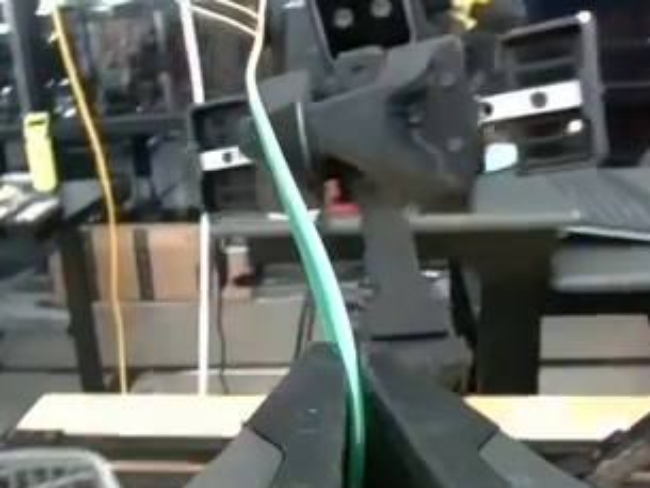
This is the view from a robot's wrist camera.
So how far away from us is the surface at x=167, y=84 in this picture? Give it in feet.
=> 11.5ft
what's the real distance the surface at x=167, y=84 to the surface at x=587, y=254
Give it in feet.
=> 9.7ft
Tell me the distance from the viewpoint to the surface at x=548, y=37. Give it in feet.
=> 1.0ft
